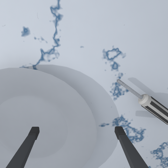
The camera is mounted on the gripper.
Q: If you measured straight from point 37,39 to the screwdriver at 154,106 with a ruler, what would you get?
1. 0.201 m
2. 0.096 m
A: 1.
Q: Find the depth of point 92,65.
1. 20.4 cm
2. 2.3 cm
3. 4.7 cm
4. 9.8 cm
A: 1.
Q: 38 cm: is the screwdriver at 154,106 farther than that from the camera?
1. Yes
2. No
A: 2.
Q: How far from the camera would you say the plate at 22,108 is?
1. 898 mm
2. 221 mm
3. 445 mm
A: 2.
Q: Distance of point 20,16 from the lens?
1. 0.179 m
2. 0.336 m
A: 1.
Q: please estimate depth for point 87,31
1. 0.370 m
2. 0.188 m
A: 2.
